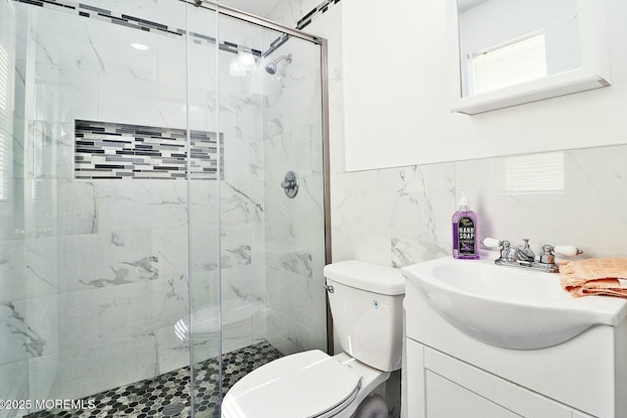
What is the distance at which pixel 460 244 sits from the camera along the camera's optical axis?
1.01m

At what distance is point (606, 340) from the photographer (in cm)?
51

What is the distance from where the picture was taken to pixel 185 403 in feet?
5.34

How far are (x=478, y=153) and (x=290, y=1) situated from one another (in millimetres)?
1728

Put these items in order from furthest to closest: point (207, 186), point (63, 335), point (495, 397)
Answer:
point (63, 335) > point (207, 186) > point (495, 397)

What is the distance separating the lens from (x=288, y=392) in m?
1.03

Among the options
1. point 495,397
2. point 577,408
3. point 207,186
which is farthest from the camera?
point 207,186

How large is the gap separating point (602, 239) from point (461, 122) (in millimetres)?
538

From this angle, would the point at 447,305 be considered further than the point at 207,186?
No

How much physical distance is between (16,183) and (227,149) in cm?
98

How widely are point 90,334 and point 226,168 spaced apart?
1190 mm

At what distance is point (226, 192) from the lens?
1747 millimetres

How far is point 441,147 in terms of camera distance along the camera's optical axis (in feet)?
3.78

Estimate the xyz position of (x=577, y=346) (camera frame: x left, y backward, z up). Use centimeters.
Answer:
(-47, -54, -25)

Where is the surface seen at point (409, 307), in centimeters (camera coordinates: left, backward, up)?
(-27, -86, -28)

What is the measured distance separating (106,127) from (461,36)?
72.2 inches

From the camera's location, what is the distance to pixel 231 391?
1.04m

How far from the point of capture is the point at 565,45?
801 millimetres

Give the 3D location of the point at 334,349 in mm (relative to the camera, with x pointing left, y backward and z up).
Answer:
(-116, -1712, -782)

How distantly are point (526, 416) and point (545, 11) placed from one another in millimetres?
1020

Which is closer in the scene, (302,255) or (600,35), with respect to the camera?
(600,35)

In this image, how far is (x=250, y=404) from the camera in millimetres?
973

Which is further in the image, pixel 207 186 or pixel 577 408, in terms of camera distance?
pixel 207 186
